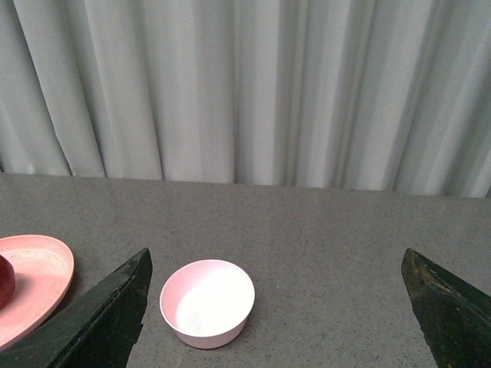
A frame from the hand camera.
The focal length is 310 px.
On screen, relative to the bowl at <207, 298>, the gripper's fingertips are higher.
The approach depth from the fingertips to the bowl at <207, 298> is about 23 centimetres.
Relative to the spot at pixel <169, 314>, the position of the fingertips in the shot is higher.
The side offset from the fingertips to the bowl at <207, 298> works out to 6 centimetres left.
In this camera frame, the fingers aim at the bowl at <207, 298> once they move down.
